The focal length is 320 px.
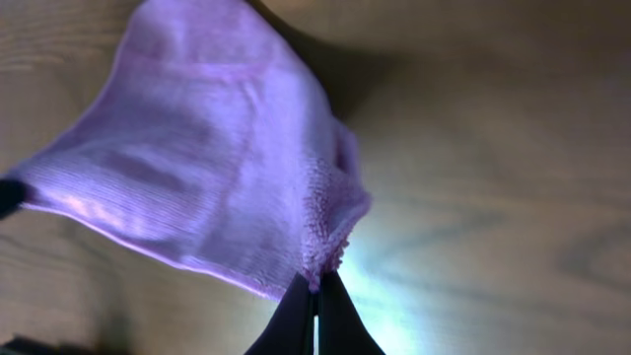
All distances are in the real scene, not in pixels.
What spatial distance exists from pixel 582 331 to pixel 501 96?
171mm

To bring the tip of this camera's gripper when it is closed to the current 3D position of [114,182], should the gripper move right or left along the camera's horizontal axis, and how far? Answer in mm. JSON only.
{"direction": "left", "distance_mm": 138}

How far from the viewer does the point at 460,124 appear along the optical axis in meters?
0.238

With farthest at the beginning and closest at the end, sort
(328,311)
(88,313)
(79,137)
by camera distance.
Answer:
(88,313) → (79,137) → (328,311)

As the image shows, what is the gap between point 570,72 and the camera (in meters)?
0.212

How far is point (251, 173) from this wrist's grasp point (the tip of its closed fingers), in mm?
174

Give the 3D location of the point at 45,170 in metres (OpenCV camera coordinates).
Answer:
(-0.181, -0.004, 0.214)

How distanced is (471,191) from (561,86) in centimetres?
9.1

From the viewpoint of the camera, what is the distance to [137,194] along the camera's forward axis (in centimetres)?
22.5

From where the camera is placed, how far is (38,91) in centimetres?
41.8

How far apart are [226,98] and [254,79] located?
3.2 centimetres

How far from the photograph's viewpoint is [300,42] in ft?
0.921

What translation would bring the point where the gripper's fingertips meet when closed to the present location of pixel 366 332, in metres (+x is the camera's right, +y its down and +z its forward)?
(0.010, -0.006, -0.035)

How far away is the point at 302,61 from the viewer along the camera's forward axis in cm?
27.8

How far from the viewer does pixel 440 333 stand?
25.1 centimetres

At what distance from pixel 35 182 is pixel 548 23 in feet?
1.181

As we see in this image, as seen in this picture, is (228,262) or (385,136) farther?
(385,136)

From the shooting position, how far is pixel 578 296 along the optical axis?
0.711 feet

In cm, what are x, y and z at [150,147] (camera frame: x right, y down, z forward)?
(-12.9, -2.3, 25.3)

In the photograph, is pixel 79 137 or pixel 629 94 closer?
pixel 629 94

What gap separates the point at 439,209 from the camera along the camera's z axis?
247 millimetres

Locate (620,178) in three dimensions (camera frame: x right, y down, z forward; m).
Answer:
(0.199, 0.002, 0.205)

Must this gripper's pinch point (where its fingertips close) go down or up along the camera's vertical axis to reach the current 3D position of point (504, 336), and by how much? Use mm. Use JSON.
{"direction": "down", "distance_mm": 84}

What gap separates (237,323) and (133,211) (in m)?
0.168

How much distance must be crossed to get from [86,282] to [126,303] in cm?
7.3

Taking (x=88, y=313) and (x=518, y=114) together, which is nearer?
(x=518, y=114)

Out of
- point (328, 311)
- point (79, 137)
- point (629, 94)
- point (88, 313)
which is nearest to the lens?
point (328, 311)
